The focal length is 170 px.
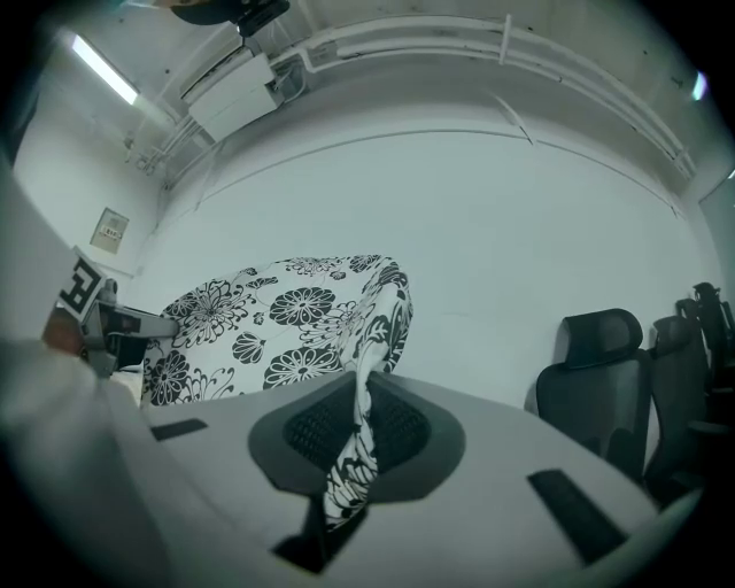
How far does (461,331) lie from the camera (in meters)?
0.19

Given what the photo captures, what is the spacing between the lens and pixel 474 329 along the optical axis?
0.19 meters

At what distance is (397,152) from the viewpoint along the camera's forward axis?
0.920 ft
